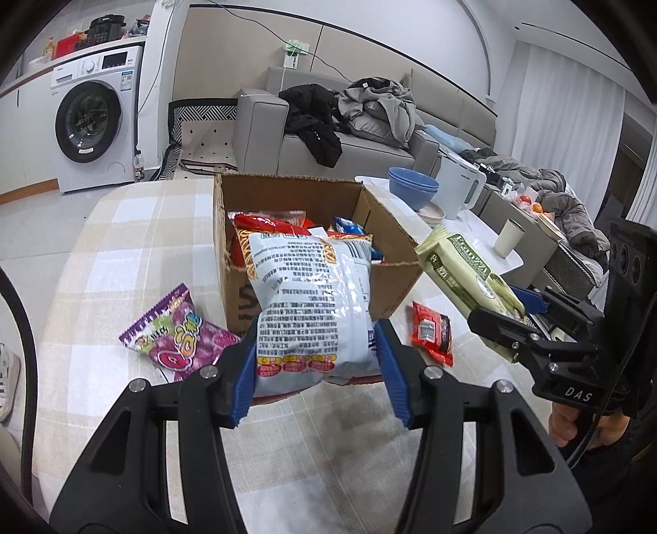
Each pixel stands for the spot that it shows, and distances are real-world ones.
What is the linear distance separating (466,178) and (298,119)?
111.6 centimetres

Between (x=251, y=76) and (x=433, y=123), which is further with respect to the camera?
(x=433, y=123)

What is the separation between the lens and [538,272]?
3.927 feet

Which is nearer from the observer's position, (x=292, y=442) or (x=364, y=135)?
(x=292, y=442)

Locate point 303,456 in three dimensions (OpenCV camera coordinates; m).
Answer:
(-0.018, 0.181, 0.180)

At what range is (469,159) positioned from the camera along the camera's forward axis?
2148 millimetres

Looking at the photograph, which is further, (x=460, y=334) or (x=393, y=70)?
(x=393, y=70)

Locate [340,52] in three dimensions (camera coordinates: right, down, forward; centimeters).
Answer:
(16.9, -201.3, 184.6)

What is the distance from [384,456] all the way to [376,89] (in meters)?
2.426

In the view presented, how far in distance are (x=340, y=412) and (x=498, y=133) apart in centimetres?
463.0

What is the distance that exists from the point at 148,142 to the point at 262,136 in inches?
35.64

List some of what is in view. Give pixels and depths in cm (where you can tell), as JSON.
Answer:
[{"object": "white chip bag", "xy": [312, 295], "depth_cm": 11.1}, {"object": "cardboard box", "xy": [382, 229]}]

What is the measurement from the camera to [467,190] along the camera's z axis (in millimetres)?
1057

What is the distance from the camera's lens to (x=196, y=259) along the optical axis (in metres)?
0.396

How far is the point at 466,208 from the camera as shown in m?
1.185

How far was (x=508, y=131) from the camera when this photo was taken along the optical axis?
9.380ft

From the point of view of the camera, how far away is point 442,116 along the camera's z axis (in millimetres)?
2615

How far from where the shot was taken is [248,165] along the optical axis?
156.1 centimetres
